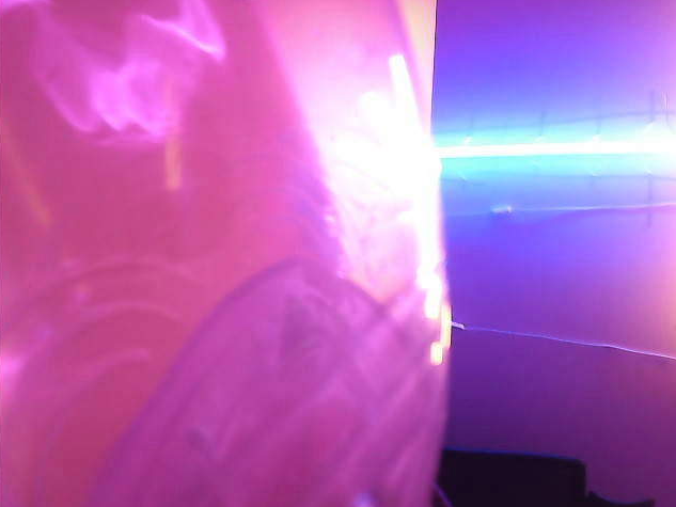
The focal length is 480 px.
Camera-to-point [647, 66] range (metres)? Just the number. 1.44
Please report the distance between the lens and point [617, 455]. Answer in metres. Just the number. 1.51
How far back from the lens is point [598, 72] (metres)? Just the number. 1.50
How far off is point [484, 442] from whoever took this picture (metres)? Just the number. 1.68
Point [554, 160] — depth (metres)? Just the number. 1.57
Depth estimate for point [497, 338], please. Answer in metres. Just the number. 1.65
